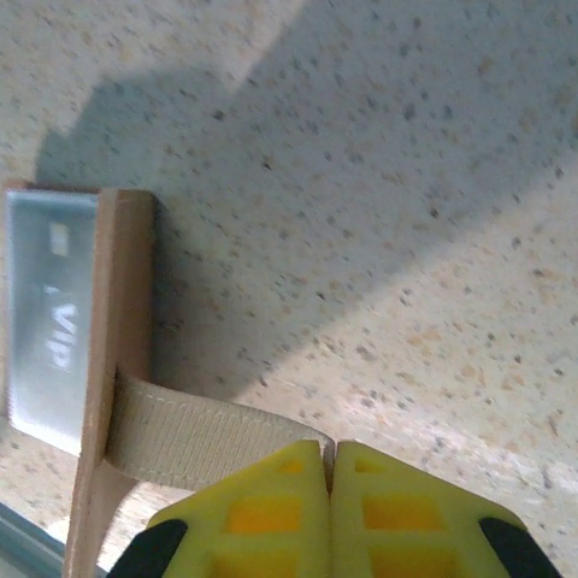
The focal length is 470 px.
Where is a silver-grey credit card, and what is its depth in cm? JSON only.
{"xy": [51, 223], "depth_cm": 16.3}
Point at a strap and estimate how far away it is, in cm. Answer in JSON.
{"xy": [171, 438], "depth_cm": 12.5}
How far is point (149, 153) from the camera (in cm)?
16.5
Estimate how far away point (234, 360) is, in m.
0.158
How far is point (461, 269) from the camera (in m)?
0.124
